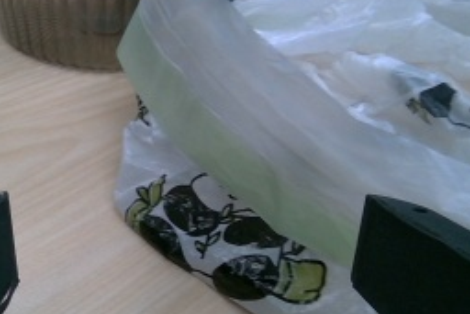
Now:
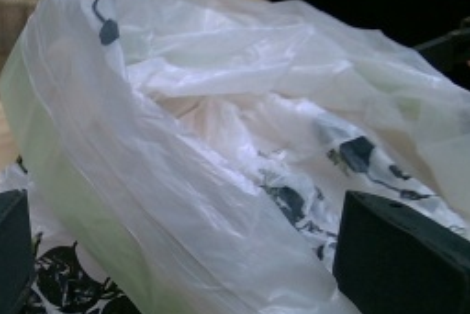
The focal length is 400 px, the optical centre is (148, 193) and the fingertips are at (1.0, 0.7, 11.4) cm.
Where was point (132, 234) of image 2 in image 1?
[262, 156]
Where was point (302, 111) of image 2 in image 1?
[379, 64]
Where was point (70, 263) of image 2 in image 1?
[191, 198]
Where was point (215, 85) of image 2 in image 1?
[296, 45]
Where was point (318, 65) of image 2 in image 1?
[397, 20]
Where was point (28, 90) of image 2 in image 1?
[153, 55]
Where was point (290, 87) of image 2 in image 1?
[368, 43]
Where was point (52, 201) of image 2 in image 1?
[182, 142]
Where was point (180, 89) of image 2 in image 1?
[271, 47]
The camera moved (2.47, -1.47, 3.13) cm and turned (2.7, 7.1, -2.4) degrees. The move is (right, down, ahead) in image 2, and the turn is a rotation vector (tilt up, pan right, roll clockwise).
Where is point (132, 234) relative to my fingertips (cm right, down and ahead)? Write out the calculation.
In image 1: (262, 156)
Lens distortion: small
With the camera's turn undone = (262, 156) rotated by (-2.7, -7.1, 2.4) degrees = (211, 179)
Parallax in x = 211 − 132 = 79 px
Pixels from centre = 211 − 148 = 63 px
Depth = (focal length × move right − pixels from centre × move ahead) / parallax = (400 × 2.47 − 63 × 3.13) / 79 = (988 − 197.19) / 79 = 790.81 / 79 = 10.0 cm
Right of the camera = (x − centre x) × depth / focal length = (132 − 148) × 10.0 / 400 = -0.4 cm
Down from the camera = (y − centre y) × depth / focal length = (234 − 193) × 10.0 / 400 = 1.0 cm
From the fingertips = (right, down, depth) − fingertips = (-0.4, 1.0, 10.0) − (1.0, 0.7, 11.4) = (-1.4, 0.3, -1.4) cm
Between the fingers? yes
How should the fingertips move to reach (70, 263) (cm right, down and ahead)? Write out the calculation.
In image 1: (191, 198)
Lens distortion: small
With the camera's turn undone = (191, 198) rotated by (-2.7, -7.1, 2.4) degrees = (141, 218)
Parallax in x = 141 − 70 = 71 px
Pixels from centre = 141 − 148 = -7 px
Depth = (focal length × move right − pixels from centre × move ahead) / parallax = (400 × 2.47 − (-7) × 3.13) / 71 = (988 − (-21.91)) / 71 = 1009.91 / 71 = 14.2 cm
Right of the camera = (x − centre x) × depth / focal length = (70 − 148) × 14.2 / 400 = -2.8 cm
Down from the camera = (y − centre y) × depth / focal length = (263 − 193) × 14.2 / 400 = 2.5 cm
From the fingertips = (right, down, depth) − fingertips = (-2.8, 2.5, 14.2) − (1.0, 0.7, 11.4) = (-3.8, 1.8, 2.8) cm
Between the fingers? no
